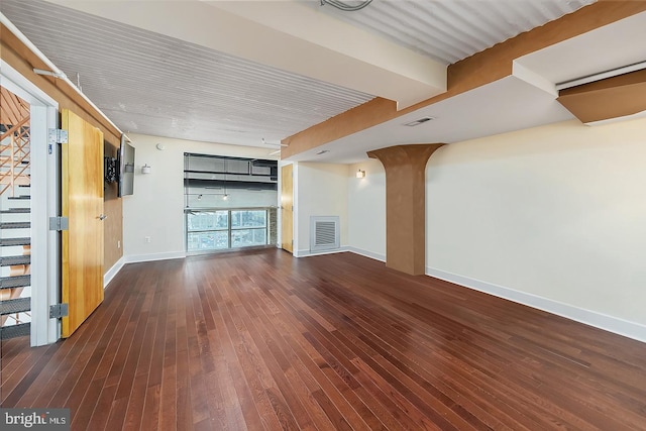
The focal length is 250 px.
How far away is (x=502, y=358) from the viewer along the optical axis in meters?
2.13

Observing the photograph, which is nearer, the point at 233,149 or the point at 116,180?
the point at 116,180

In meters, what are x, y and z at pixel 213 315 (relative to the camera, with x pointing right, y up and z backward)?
(-1.29, -1.17, -2.90)

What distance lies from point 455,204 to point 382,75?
9.36 ft

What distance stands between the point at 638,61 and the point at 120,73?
4.41 m

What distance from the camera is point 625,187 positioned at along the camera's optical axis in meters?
2.55

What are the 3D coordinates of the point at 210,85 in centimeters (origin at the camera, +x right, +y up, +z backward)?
(-125, 145, -276)

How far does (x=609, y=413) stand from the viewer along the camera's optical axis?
5.21 ft

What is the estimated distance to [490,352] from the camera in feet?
7.27

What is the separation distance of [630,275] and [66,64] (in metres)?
5.94

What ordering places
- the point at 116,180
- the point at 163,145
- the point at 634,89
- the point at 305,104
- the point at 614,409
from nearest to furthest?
the point at 614,409
the point at 634,89
the point at 305,104
the point at 116,180
the point at 163,145

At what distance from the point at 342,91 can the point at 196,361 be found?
10.1 feet

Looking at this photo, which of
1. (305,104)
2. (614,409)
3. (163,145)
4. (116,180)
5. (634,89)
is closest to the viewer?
(614,409)

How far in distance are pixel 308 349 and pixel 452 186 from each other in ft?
11.3

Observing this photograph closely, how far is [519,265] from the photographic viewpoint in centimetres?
336

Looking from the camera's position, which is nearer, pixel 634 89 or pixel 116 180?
pixel 634 89

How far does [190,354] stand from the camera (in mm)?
2156

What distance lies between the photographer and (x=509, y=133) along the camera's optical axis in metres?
3.42

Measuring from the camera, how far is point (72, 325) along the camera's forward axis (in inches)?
95.3

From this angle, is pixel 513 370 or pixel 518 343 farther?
pixel 518 343

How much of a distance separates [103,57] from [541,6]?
11.2 feet

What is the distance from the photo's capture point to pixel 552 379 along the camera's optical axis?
1.90m

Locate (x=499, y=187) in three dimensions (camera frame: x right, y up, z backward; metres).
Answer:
(2.53, 0.41, -3.55)
